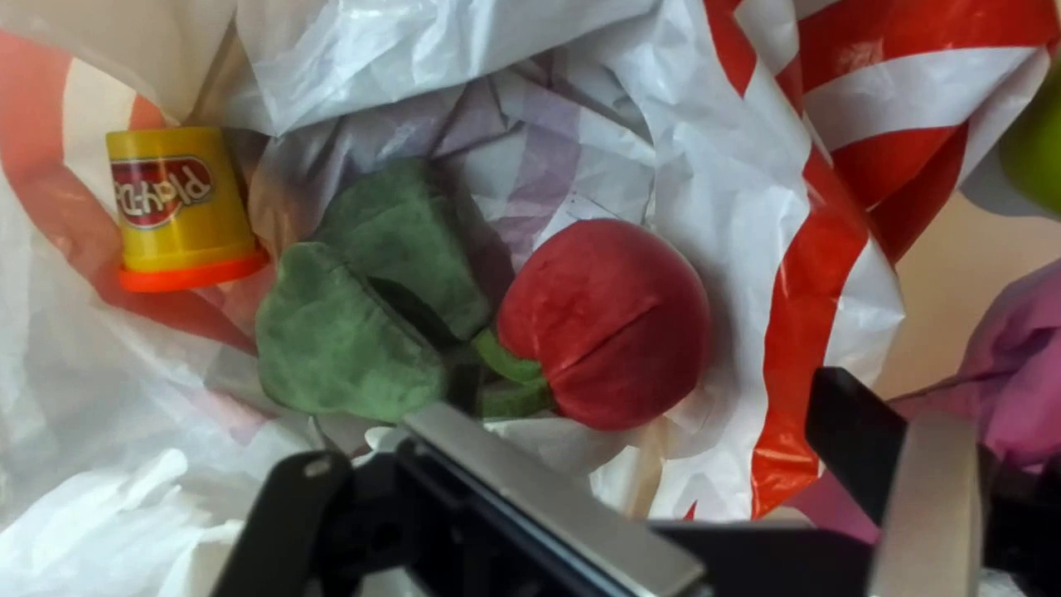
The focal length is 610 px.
Input: Hey, how wide's the plush at (614, 324)?
Output: 6.6 cm
Input: If I'm looking through this camera, how far away is the tub at (183, 207)?
Output: 21.6 cm
Input: Determine the length of the tub at (183, 207).
Output: 5.7 cm
